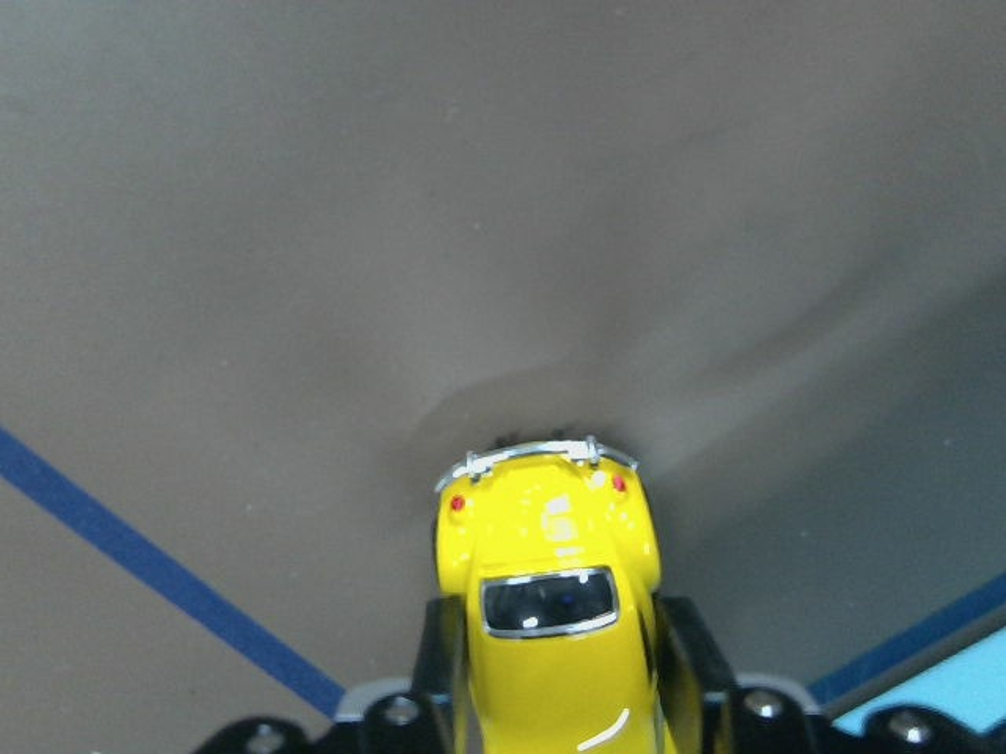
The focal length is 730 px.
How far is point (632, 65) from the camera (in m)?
0.13
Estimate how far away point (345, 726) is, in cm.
10.9
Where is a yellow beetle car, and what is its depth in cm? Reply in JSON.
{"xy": [546, 541], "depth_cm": 13.8}
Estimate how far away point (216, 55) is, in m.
0.13
